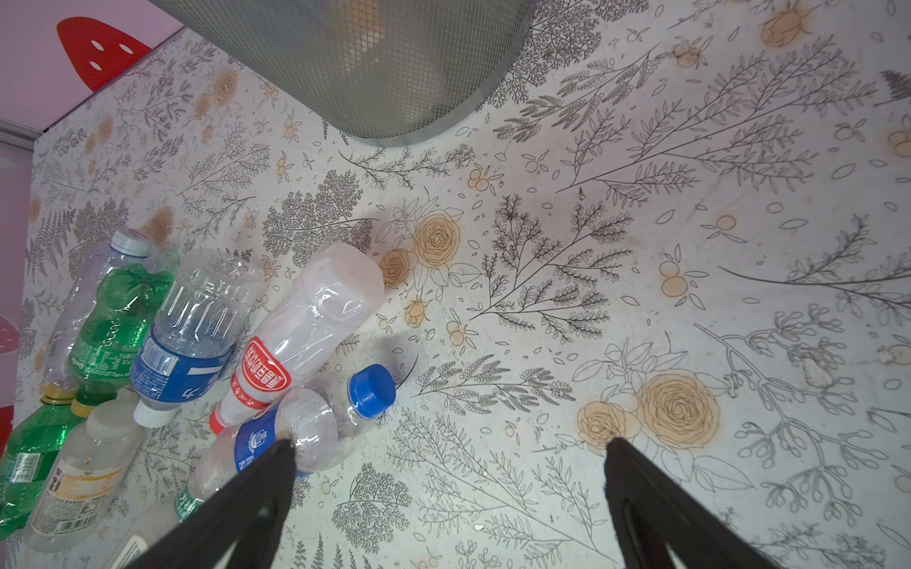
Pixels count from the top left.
(1) Answer false or true: the green soda bottle at 113,325 is to the left of the red-label bottle at 295,340.
Solution: true
(2) If the green soda bottle at 113,325 were nudged slightly rightward in the image, would it get farther sideways from the red-label bottle at 295,340?
Solution: no
